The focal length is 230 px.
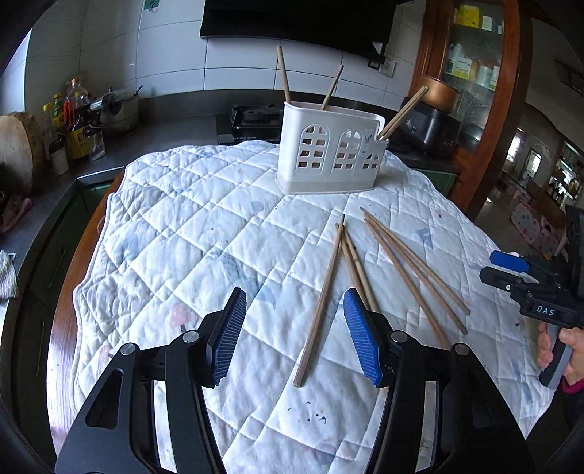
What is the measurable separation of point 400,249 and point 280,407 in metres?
0.249

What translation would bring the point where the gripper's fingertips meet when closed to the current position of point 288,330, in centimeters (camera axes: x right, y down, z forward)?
(-0.5, 5.1, 6.1)

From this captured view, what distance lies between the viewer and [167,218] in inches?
11.07

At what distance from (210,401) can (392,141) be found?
42.10 inches

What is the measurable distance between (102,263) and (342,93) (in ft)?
4.026

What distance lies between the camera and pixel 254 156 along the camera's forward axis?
464 mm

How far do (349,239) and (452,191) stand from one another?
3.509 ft

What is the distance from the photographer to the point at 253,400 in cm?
13.9

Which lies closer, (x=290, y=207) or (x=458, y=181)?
(x=290, y=207)

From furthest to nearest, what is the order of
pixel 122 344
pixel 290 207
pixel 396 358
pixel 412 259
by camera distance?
1. pixel 290 207
2. pixel 412 259
3. pixel 122 344
4. pixel 396 358

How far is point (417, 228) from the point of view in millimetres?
347

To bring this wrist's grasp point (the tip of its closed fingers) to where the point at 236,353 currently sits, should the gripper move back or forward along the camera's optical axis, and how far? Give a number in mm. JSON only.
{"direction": "forward", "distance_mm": 37}

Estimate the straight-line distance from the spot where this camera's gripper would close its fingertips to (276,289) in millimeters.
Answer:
97

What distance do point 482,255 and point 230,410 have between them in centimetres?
46.2

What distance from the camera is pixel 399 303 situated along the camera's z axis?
0.745 feet

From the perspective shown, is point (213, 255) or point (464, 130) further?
point (464, 130)

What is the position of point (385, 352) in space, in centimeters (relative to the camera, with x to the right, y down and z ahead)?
(3.3, 4.2, 6.9)

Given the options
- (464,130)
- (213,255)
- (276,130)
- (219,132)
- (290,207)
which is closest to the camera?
(213,255)

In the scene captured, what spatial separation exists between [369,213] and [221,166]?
291 millimetres

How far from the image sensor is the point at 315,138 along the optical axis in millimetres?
309

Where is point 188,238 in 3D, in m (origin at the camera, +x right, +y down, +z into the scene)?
(-0.133, 0.003, 0.260)

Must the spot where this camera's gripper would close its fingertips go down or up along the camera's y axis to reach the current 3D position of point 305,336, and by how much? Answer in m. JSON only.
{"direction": "down", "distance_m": 0.056}

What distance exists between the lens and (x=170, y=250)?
0.792ft

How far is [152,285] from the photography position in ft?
0.661

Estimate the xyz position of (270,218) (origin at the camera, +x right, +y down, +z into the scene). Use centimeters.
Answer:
(-3.3, -2.5, 31.0)

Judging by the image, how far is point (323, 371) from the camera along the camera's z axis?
0.164 metres

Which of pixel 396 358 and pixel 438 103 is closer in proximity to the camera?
pixel 396 358
